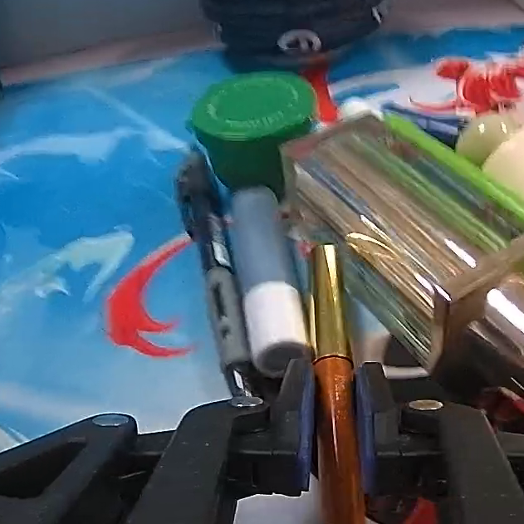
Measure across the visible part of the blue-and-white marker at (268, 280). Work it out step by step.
Actual span ≈ 1.8 cm
Edges: (240, 286), (295, 276)
Span in pixels = √((295 - 240)² + (286 - 276)²) = 56 px
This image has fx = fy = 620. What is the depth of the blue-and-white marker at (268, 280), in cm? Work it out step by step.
Distance = focal length × actual span / span in pixels = 620 × 1.8 / 56 = 19.9 cm
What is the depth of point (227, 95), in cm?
24.8
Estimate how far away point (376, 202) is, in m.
0.190
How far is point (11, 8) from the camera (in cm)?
37.1
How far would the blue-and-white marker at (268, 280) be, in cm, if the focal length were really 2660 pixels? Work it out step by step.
Distance = focal length × actual span / span in pixels = 2660 × 1.8 / 56 = 85.5 cm
